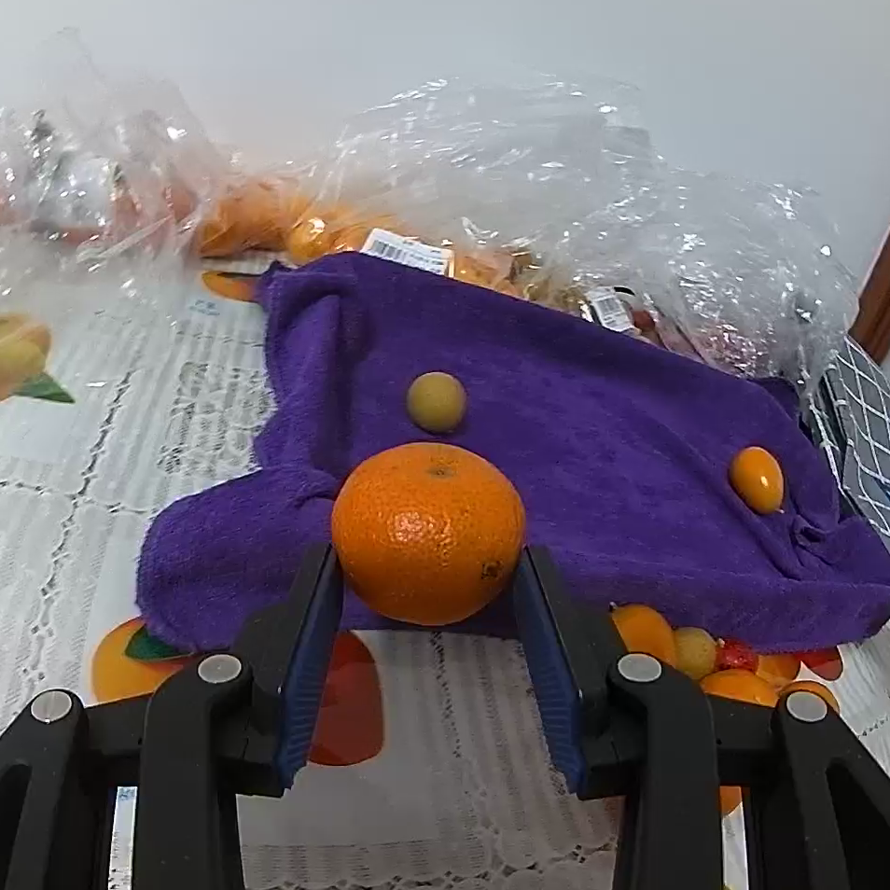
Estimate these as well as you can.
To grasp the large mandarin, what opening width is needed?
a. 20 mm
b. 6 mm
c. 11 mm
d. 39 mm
d. 39 mm
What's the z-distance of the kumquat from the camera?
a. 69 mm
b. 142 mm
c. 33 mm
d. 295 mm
d. 295 mm
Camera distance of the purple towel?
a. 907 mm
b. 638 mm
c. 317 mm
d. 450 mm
c. 317 mm
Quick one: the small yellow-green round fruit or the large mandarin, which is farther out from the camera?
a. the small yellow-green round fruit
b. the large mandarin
a. the small yellow-green round fruit
